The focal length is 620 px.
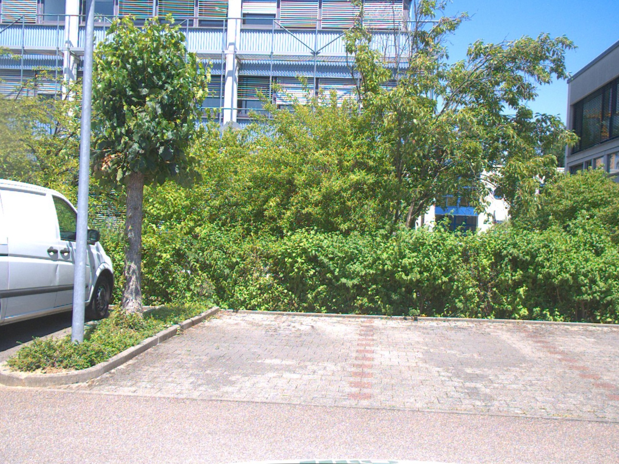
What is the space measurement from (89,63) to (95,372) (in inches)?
116

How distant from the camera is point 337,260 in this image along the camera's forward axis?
10.5 meters

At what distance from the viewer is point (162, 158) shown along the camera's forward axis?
8.04 m

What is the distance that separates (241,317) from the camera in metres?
10.1

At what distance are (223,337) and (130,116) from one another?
9.58ft

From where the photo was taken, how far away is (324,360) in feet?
22.6

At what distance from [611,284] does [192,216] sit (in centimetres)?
745

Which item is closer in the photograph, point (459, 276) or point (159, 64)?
point (159, 64)

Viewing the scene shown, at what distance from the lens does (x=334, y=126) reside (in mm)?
11623

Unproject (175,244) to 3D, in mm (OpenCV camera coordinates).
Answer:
(-2333, 206, 10898)

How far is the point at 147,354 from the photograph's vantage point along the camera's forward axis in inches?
272

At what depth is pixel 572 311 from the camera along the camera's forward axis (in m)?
10.8

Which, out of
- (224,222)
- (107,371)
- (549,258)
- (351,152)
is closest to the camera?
(107,371)

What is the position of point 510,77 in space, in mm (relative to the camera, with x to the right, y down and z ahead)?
(4151, -3038, 12864)

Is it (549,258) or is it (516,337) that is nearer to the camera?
(516,337)

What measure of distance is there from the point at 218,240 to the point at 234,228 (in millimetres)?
1615

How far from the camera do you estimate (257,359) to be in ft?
22.6

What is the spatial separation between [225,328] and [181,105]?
10.0ft

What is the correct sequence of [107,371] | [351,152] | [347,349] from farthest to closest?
[351,152] → [347,349] → [107,371]

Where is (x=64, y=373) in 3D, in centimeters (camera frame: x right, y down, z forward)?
(-224, 123, 573)

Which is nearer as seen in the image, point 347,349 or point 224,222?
point 347,349

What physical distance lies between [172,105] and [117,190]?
1.36 m

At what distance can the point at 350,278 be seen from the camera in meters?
10.4
